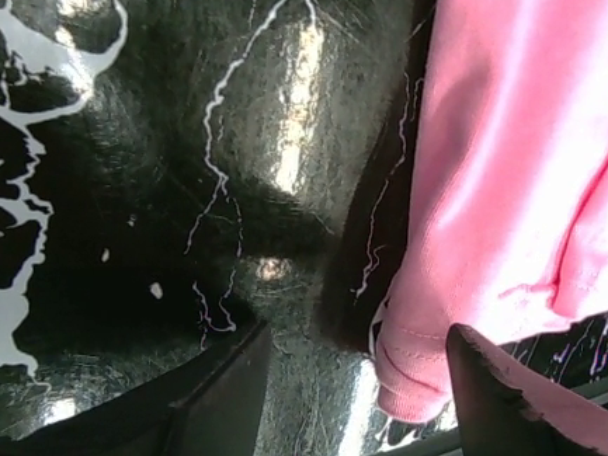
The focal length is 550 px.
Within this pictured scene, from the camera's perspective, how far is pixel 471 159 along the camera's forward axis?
0.14m

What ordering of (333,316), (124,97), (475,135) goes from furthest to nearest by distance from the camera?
(333,316) → (475,135) → (124,97)

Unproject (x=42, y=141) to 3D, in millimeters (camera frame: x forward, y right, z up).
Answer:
(107, -48, 16)

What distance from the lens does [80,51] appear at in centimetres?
10.5

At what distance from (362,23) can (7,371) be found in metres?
0.11

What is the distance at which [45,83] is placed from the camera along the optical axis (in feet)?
0.34

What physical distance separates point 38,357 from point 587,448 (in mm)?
111

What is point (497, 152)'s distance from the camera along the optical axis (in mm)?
147

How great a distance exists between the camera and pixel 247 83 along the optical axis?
12.2 centimetres

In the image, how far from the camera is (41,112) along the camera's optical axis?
10.5 centimetres

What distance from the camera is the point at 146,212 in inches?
4.83

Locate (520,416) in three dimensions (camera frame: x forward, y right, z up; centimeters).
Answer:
(7.8, 3.3, -2.8)

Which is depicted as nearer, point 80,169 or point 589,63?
point 80,169

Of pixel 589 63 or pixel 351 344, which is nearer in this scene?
pixel 589 63

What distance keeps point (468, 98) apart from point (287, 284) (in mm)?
68

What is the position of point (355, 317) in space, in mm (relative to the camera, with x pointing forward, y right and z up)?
(170, 16, -28)

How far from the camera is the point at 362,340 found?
0.577 feet

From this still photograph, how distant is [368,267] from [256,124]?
0.194 ft

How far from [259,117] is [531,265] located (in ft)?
0.40

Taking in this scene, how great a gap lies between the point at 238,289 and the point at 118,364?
0.03 m

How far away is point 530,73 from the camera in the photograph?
144 mm

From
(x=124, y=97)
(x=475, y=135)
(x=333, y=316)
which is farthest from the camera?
(x=333, y=316)

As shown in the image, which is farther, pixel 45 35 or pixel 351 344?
pixel 351 344
